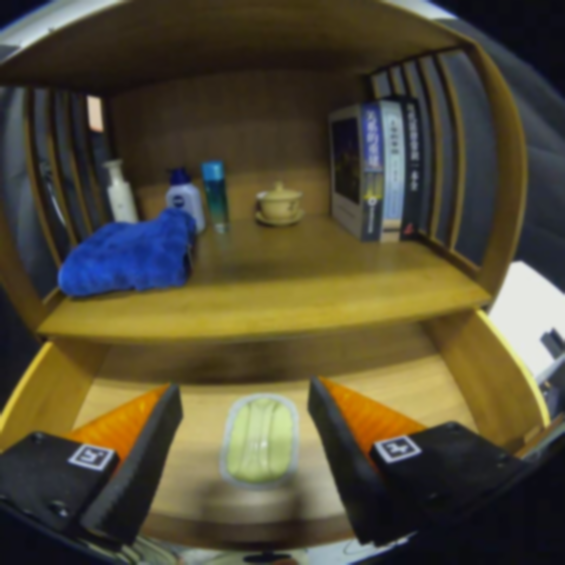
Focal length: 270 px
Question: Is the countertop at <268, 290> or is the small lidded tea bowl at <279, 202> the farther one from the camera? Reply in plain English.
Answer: The small lidded tea bowl, by depth.

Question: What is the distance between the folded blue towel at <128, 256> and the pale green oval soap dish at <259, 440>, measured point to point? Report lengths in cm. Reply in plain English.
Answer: Roughly 26.7 cm in a straight line.

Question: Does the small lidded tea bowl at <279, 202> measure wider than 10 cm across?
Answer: No.

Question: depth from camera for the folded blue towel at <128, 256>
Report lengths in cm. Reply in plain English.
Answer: The folded blue towel at <128, 256> sits about 28.1 cm away.

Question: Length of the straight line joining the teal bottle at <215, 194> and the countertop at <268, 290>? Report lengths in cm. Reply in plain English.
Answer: Just about 24.6 cm.

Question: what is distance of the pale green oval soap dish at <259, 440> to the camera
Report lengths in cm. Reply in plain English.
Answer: Depth: 22.6 cm.

